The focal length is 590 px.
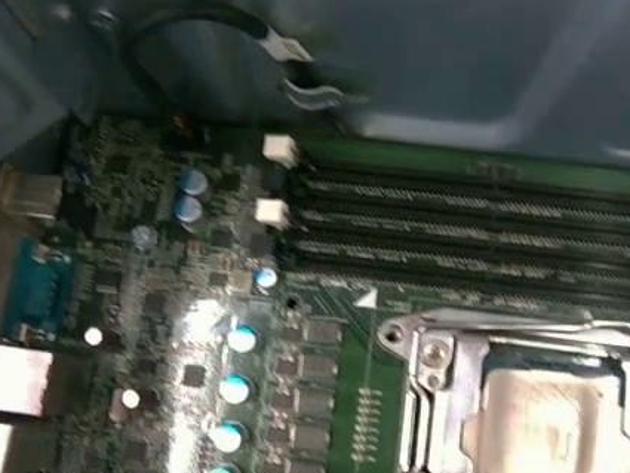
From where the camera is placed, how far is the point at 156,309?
18.3 centimetres

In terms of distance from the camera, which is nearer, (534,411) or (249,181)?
(534,411)

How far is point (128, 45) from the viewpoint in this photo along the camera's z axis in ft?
0.493

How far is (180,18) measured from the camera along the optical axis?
0.144 m

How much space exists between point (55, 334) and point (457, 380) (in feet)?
0.403

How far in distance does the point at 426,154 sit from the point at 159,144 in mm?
88

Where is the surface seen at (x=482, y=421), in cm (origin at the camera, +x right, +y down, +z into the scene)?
(4.8, 5.3, 16.4)

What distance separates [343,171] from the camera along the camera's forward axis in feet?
0.622

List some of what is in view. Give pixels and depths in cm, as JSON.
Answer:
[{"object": "cpu cover", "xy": [442, 423], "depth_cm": 16.6}, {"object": "case wall", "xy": [454, 30], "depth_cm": 14.5}]

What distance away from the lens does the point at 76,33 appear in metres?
0.147

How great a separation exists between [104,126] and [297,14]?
8.7 cm

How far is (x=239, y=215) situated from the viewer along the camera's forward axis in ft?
0.626

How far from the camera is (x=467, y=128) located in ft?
0.623

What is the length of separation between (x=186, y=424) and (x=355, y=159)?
98 millimetres

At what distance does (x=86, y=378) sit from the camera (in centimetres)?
17.5

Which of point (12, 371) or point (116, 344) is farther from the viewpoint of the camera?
point (116, 344)

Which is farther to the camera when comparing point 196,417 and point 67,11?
point 196,417

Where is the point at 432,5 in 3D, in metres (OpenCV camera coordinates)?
(0.027, -0.052, 0.138)
